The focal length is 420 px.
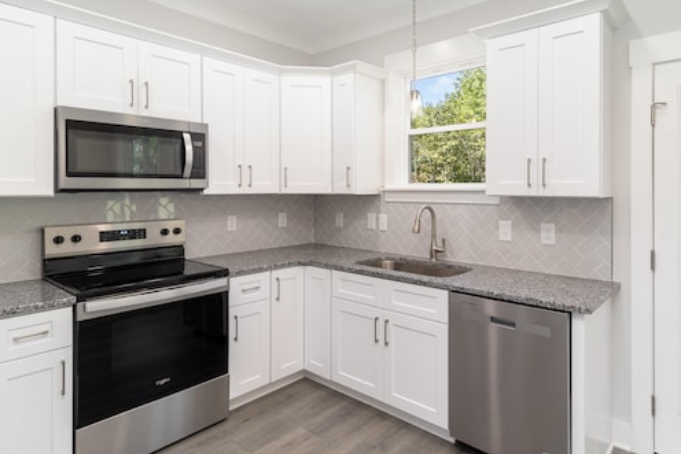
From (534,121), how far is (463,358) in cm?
136

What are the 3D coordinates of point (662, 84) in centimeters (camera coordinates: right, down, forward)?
(172, -76, 204)

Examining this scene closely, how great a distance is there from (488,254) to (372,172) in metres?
1.13

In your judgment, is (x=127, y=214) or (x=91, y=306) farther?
(x=127, y=214)

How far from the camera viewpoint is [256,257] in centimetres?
327

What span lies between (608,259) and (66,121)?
304cm

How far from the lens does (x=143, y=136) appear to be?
2572 millimetres

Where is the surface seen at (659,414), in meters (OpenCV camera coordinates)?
(1.72, 1.01, 2.17)

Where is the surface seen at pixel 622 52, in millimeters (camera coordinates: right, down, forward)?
(1574, -972, 2149)

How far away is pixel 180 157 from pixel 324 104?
1.20m

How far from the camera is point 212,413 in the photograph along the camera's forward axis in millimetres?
2666

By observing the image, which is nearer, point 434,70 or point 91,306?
point 91,306

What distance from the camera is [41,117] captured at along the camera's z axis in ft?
7.43

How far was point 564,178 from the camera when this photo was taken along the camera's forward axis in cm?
214

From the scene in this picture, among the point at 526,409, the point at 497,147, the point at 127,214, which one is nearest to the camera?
the point at 526,409

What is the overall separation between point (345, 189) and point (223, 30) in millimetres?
1587

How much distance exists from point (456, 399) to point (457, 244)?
1055 mm

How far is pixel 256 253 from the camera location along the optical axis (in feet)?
11.5

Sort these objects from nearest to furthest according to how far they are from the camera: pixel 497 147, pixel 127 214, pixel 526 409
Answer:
pixel 526 409, pixel 497 147, pixel 127 214

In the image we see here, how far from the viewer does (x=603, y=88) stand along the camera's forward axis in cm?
201

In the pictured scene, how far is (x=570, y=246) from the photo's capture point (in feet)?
7.86

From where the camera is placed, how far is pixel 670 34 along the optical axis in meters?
1.99
